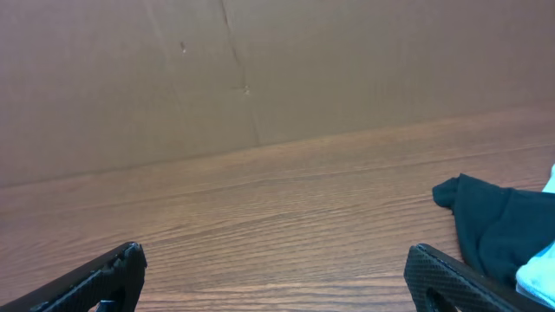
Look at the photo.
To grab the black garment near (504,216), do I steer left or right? right
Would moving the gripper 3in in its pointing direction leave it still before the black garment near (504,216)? yes
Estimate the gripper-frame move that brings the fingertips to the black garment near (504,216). 9.0in to the right; 4.0in down; 6.2in forward
